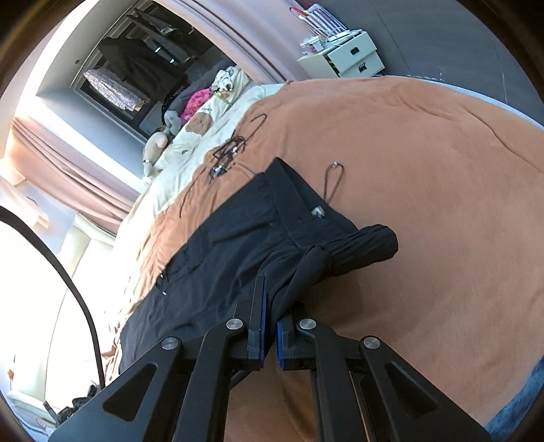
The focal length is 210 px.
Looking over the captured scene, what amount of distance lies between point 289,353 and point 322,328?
17 millimetres

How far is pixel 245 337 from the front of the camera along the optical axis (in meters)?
0.075

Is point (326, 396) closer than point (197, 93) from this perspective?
Yes

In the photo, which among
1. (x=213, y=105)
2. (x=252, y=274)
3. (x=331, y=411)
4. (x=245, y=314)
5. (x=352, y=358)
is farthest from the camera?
(x=213, y=105)

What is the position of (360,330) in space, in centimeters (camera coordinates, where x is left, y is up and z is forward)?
(-8.5, -9.3, 17.3)

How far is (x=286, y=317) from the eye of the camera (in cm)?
8.8

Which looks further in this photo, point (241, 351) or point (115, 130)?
point (115, 130)

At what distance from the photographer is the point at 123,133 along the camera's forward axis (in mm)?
1333

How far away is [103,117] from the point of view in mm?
1192

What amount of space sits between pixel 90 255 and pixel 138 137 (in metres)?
1.029

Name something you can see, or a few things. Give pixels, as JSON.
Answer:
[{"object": "waistband", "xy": [343, 245]}, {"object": "loose hook", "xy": [332, 180]}]

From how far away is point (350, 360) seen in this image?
6.3 cm

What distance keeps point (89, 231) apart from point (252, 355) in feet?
5.993

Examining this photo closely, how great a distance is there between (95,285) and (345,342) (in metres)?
1.599

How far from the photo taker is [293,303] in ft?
0.318

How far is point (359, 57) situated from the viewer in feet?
2.876

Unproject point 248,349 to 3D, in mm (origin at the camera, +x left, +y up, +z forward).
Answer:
(8, -43, 69)

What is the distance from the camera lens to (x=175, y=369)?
5.5 cm
